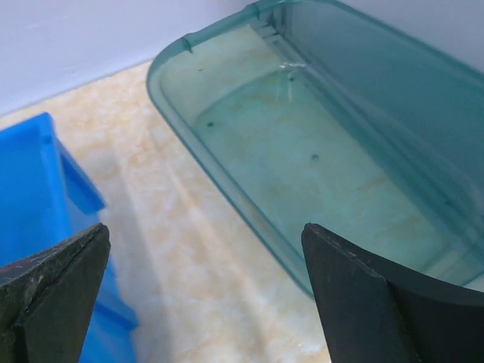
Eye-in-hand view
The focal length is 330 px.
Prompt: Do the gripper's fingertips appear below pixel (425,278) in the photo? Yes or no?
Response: No.

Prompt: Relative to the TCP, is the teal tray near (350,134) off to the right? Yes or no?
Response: yes

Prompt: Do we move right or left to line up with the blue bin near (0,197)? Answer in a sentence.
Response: To grasp the blue bin, the jaws have to slide left.

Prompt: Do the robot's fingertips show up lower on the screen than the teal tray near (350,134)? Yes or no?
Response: Yes.

